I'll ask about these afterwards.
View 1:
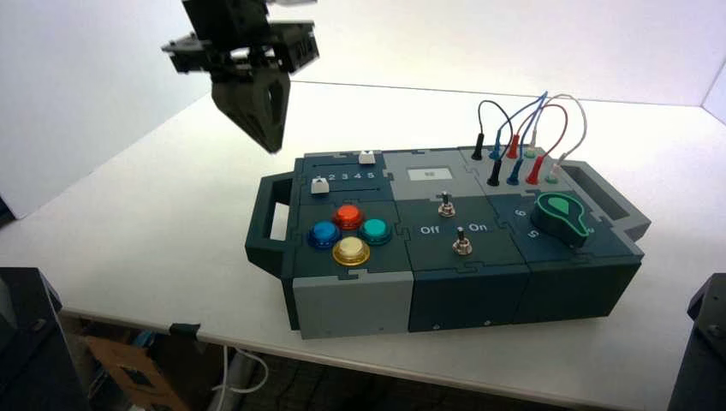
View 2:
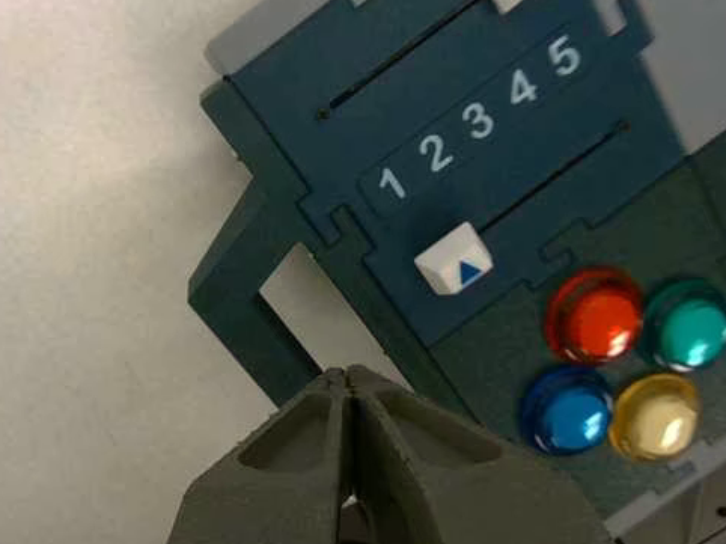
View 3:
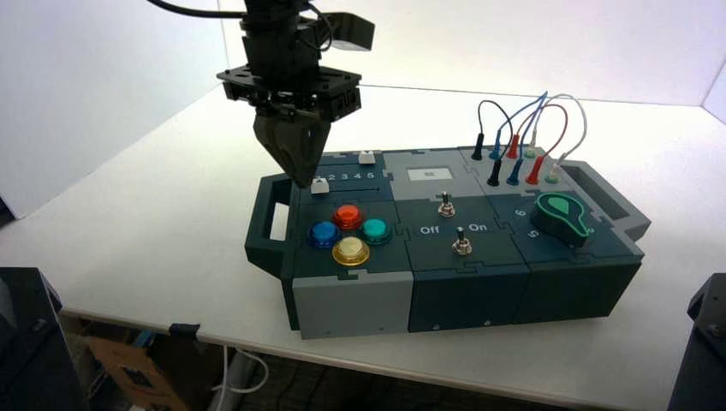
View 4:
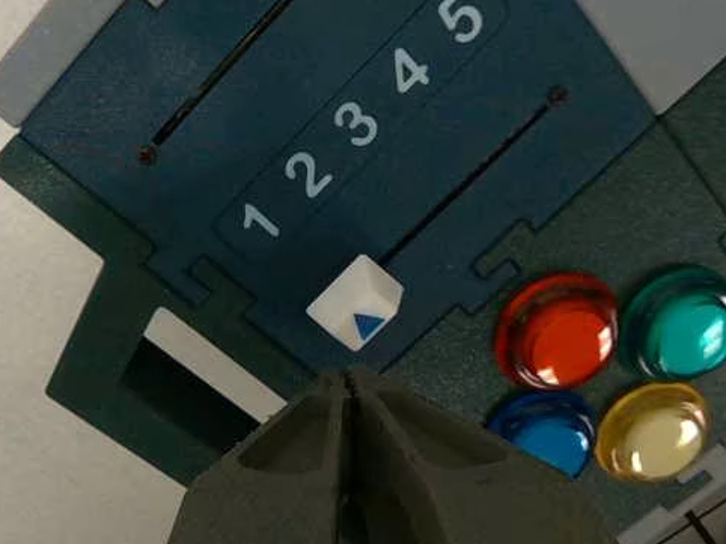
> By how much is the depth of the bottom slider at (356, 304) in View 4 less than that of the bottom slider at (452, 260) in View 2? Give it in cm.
4.0 centimeters
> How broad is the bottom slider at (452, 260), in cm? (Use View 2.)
2.0 centimeters
